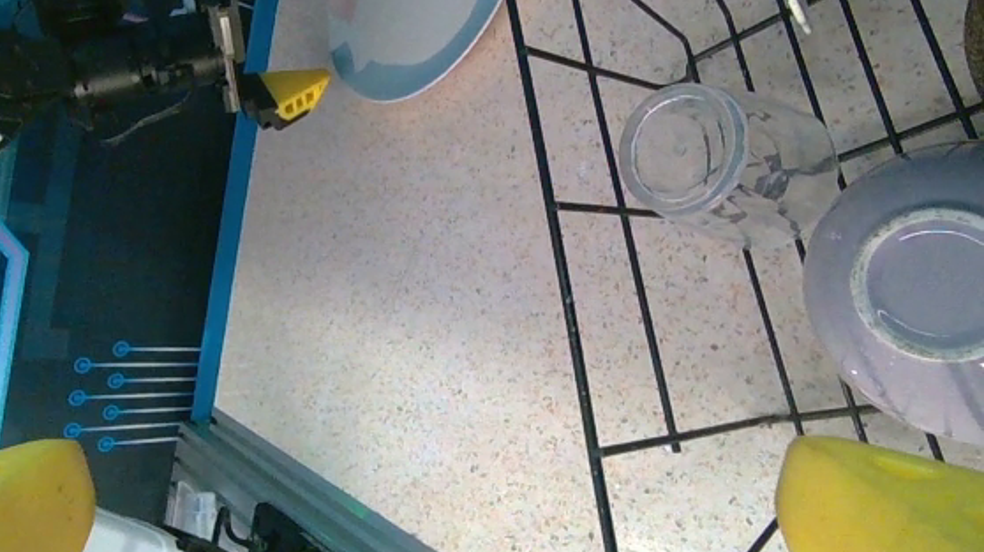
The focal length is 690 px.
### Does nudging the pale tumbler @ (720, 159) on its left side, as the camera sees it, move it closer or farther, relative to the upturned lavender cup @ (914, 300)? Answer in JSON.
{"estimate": "closer"}

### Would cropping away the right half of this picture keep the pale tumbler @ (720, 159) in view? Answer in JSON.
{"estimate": "no"}

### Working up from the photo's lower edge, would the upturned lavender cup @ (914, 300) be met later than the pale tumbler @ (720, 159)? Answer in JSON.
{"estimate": "no"}

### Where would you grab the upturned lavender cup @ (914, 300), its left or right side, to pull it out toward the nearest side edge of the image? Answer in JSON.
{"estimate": "right"}

